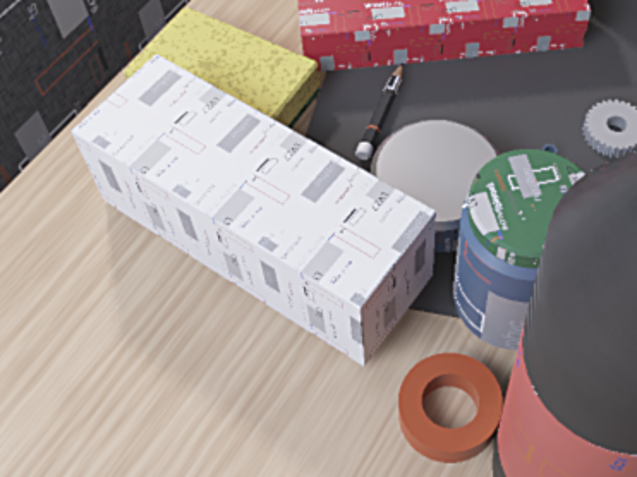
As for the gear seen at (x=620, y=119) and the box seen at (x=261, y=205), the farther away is the gear.
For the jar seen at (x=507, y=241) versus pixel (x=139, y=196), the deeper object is pixel (x=139, y=196).
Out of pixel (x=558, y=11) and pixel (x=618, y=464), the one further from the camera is pixel (x=558, y=11).
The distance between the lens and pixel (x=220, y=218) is 21 inches.
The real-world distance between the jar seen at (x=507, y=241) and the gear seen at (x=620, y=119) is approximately 8 inches.
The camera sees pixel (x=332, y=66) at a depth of 26 inches.
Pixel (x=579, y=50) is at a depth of 26 inches.
